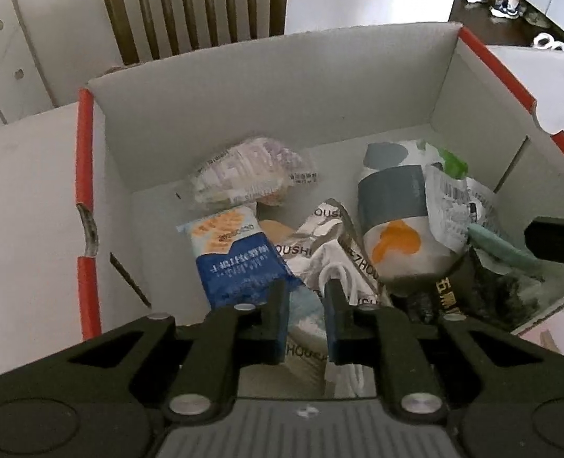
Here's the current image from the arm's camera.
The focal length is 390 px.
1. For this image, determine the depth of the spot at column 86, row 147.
18.7 cm.
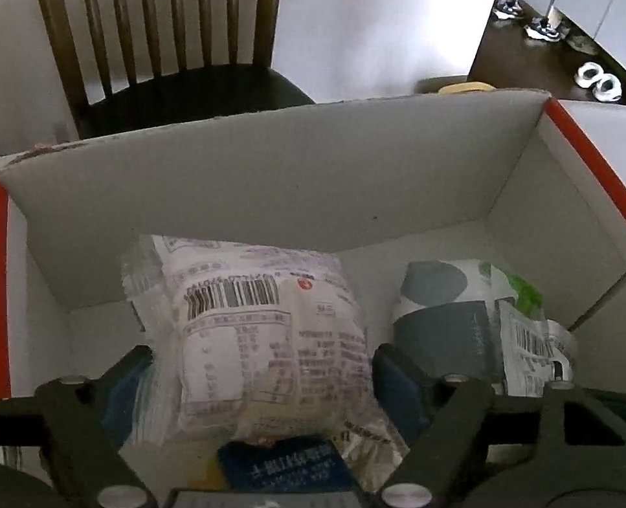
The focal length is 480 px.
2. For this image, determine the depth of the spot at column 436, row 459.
7.3 cm.
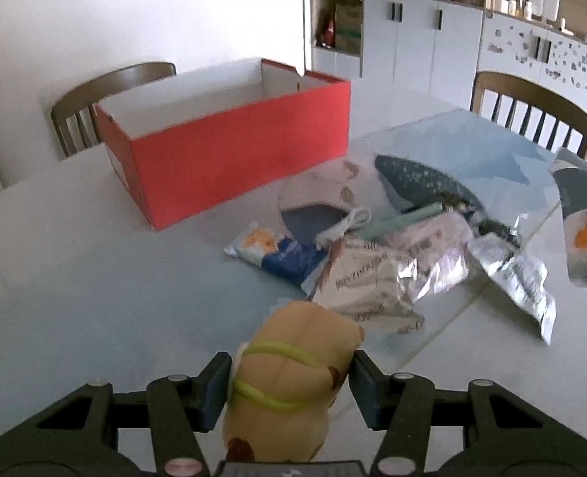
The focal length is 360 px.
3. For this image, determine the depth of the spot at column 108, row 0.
87.9 cm.
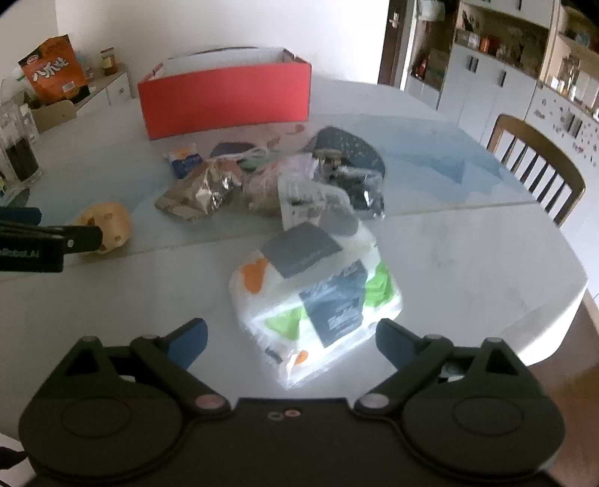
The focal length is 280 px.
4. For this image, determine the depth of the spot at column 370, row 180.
27.7 cm.
